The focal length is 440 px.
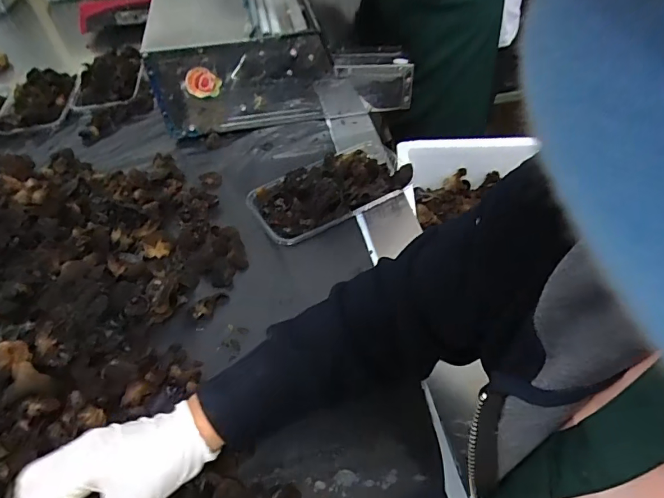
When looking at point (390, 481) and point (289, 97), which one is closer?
point (390, 481)

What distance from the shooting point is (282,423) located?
443 mm

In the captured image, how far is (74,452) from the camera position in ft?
1.09

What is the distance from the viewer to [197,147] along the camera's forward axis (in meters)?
0.77

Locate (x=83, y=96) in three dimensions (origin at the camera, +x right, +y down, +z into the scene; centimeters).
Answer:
(-47.4, -29.2, 84.7)

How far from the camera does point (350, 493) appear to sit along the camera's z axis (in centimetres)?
40.3

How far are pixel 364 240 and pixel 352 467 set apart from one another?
28.5 cm

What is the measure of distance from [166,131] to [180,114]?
0.141ft

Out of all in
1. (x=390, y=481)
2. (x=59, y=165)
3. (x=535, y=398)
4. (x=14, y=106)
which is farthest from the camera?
(x=14, y=106)

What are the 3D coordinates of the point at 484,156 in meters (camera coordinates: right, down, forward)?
(0.298, -0.180, 0.868)

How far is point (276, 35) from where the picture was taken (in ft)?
2.33

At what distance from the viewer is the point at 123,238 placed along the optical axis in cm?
59.1

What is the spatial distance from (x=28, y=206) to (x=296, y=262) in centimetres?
34.0

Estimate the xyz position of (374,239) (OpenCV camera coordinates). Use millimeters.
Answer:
(59, -14, 615)

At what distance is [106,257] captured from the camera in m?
0.56

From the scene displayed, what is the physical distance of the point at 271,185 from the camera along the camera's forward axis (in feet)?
2.16

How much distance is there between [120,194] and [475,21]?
0.71 meters

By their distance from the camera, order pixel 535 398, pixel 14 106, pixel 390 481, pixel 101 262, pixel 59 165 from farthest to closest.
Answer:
1. pixel 14 106
2. pixel 59 165
3. pixel 101 262
4. pixel 390 481
5. pixel 535 398

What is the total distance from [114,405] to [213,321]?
135 mm

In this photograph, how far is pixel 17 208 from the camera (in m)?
0.55

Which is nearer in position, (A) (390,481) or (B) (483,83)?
(A) (390,481)

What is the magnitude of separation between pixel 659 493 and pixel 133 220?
61.8cm

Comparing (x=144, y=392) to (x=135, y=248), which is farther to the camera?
(x=135, y=248)
